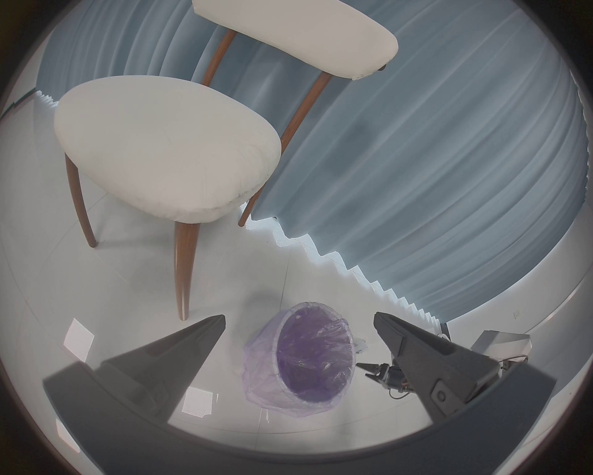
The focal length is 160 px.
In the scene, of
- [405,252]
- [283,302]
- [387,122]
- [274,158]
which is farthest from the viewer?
[405,252]

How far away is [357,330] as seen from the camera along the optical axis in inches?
28.16

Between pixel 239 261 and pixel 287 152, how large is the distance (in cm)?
45.9

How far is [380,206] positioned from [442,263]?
623 mm

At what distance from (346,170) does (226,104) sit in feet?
1.465

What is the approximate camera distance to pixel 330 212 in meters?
0.663

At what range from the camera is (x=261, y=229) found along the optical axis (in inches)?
31.76

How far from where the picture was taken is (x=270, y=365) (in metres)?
0.270

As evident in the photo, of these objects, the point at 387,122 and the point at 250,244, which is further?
the point at 250,244

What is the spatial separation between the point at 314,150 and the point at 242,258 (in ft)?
1.641

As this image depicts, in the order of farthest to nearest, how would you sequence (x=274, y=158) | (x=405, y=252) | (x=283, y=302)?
(x=405, y=252), (x=283, y=302), (x=274, y=158)

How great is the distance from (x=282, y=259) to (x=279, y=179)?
36.7 centimetres

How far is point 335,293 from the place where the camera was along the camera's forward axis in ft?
2.625

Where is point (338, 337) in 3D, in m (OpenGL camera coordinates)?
(0.118, -0.274, -0.391)

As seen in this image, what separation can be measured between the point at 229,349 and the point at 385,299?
40.61 inches

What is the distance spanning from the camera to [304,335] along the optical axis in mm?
421

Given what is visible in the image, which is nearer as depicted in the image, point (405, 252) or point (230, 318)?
point (230, 318)

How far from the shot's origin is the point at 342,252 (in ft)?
2.643

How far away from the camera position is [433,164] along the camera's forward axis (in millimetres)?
449

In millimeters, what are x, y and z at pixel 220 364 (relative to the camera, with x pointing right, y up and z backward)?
(-225, -375, -373)

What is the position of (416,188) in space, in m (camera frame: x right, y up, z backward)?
(0.511, 0.212, -0.562)

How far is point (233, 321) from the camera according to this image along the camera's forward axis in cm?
48.2

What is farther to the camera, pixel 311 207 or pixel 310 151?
pixel 311 207
